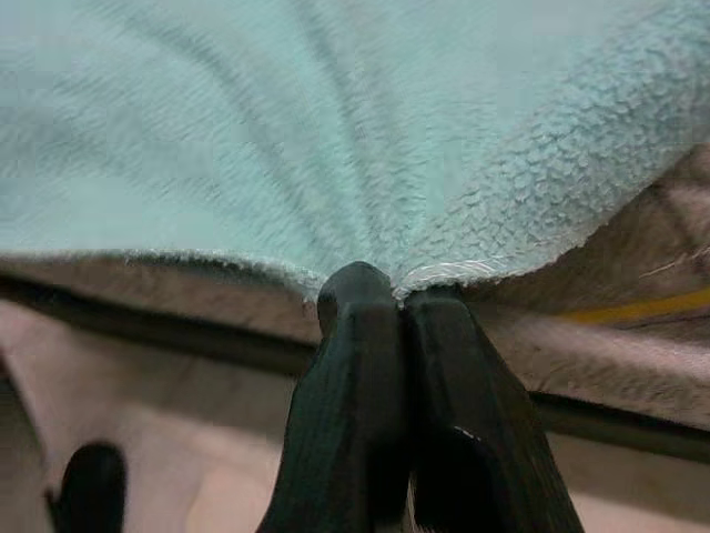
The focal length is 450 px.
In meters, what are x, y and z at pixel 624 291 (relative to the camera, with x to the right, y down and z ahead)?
(0.078, 0.008, 0.131)

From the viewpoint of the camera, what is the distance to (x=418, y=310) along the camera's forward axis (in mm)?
75

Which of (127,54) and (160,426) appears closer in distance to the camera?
(127,54)

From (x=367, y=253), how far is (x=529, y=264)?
0.033m

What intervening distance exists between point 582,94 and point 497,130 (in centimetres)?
1.8

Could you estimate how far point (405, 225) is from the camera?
0.098 meters

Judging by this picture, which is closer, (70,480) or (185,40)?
(185,40)

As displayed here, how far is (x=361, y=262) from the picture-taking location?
0.296 feet

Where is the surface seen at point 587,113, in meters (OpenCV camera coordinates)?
(0.043, -0.028, 0.084)

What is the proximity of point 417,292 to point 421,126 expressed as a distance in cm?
4.5

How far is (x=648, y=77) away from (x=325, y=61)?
7.1 cm

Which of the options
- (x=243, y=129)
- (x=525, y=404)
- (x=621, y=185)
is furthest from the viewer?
(x=243, y=129)

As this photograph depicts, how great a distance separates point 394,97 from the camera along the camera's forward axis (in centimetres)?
11.1

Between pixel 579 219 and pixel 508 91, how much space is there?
3.3cm

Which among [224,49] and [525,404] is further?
[224,49]

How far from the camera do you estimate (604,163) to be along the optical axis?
87 mm

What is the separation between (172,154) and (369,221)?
54 millimetres

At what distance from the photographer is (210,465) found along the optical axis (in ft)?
1.693

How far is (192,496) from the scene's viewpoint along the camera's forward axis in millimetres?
507

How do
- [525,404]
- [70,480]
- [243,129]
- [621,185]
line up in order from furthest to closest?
[70,480] → [243,129] → [621,185] → [525,404]

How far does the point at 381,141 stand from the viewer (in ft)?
0.352

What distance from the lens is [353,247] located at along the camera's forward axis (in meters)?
0.101

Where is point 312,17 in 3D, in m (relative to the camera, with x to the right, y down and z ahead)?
(-0.011, -0.063, 0.116)
